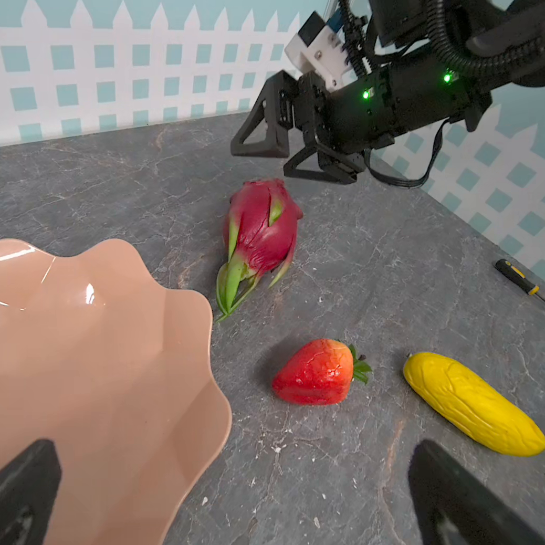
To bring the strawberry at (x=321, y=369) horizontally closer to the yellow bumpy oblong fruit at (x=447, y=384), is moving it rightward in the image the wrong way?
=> no
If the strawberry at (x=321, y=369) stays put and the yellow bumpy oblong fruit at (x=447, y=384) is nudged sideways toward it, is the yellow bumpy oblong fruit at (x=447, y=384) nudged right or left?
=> left
